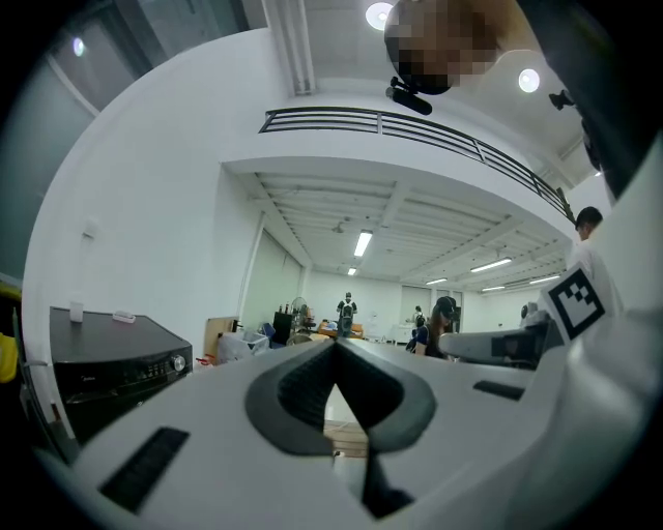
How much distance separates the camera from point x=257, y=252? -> 2628 mm.
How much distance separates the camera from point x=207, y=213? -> 1277 mm.
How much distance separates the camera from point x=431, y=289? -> 6137 mm.
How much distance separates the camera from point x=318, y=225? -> 3040 mm.
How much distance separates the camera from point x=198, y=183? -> 1069 mm.
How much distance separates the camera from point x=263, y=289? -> 3043 mm.
